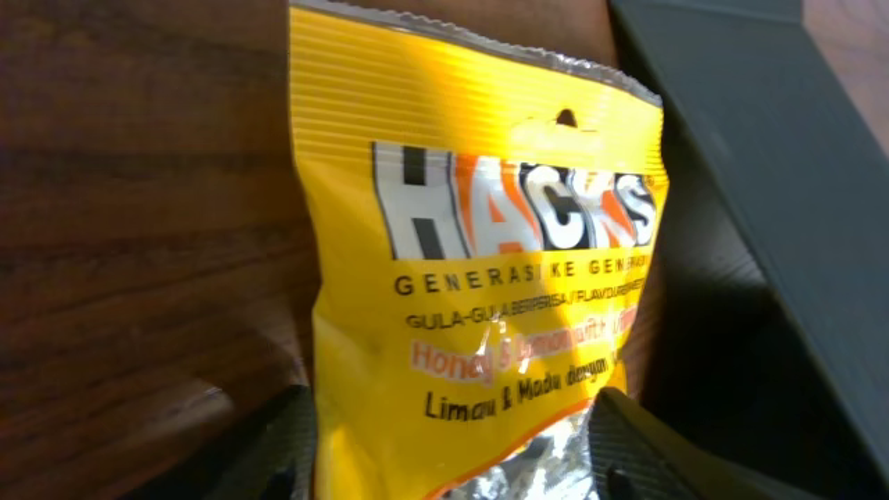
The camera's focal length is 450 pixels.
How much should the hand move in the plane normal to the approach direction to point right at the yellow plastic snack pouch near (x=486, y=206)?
Right: 1 centimetre; up: 4 centimetres.
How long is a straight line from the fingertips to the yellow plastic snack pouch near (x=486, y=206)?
4 centimetres.
